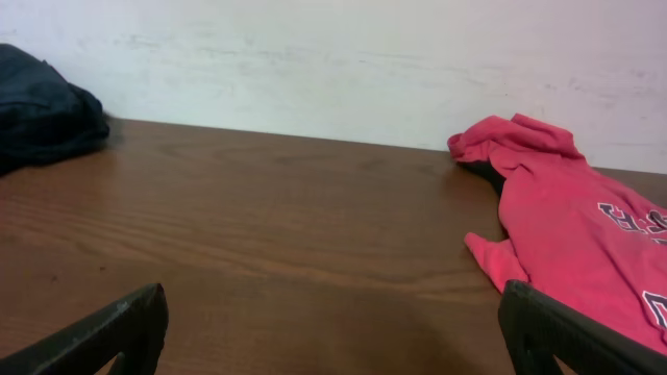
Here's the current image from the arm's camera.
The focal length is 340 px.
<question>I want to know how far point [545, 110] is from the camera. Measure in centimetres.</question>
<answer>54.9 cm</answer>
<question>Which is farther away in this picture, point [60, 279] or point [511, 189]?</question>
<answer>Point [511, 189]</answer>
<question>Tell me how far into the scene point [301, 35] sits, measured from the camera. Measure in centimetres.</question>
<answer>53.7 cm</answer>
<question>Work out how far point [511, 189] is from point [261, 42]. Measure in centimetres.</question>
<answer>43.9 cm</answer>
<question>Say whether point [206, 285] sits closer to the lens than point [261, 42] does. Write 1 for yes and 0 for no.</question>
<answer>1</answer>
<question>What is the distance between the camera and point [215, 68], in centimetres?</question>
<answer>58.3 cm</answer>
